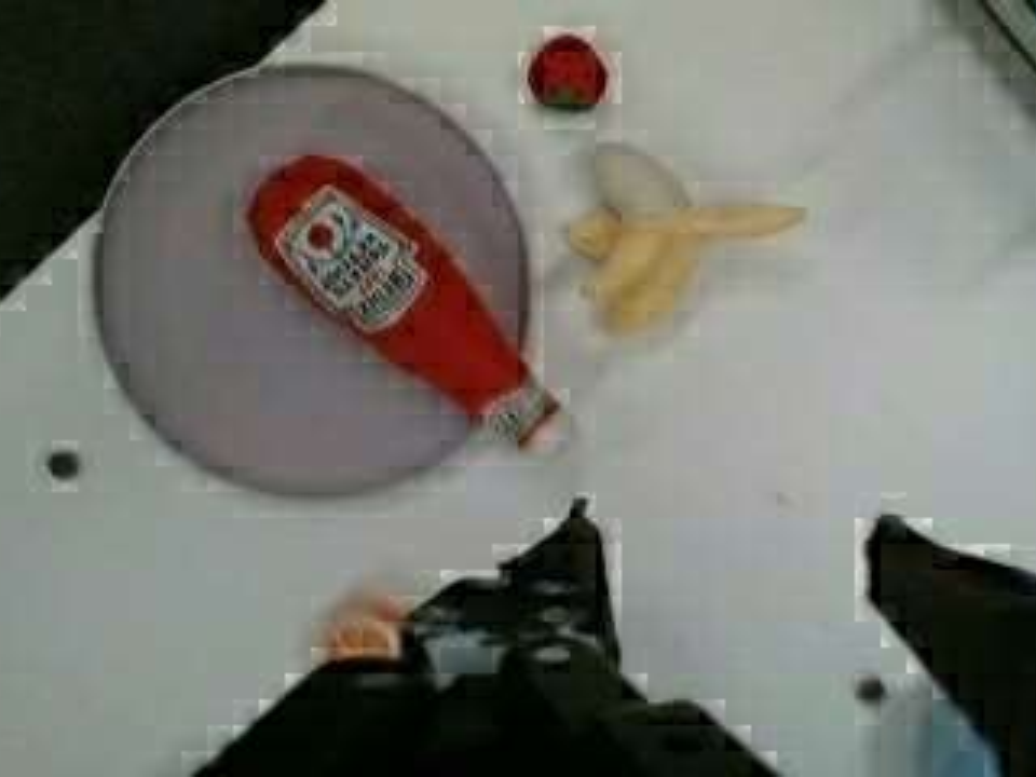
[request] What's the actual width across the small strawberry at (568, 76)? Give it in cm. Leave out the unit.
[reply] 4.3
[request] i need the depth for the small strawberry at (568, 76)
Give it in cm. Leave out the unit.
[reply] 57.6
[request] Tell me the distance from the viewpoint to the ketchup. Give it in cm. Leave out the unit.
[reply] 51.6
